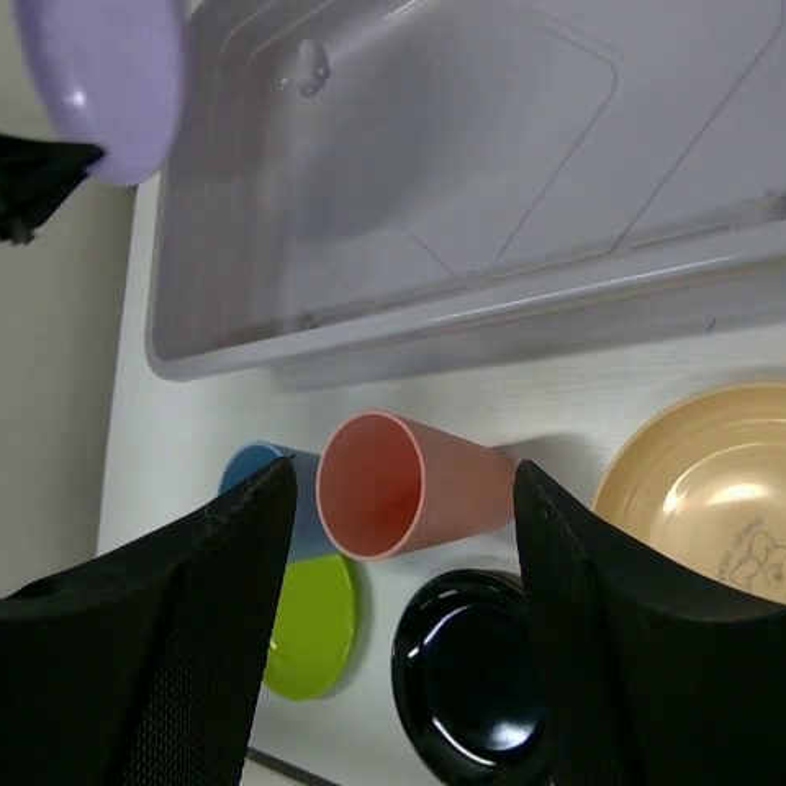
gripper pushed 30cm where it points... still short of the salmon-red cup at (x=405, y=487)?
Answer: no
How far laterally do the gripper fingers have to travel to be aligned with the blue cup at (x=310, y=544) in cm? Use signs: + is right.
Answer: -7.5
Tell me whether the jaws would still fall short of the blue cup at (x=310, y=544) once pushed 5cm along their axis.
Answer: yes
